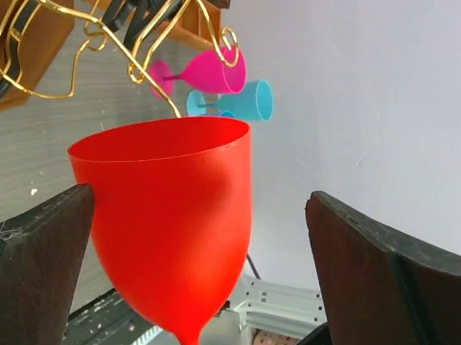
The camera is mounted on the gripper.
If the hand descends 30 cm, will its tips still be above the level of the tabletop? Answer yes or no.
yes
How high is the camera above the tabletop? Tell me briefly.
The camera is at 47 cm.
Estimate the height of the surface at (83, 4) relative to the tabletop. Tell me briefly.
It's 0 cm up.
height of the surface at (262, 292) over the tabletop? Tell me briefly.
It's 21 cm up.
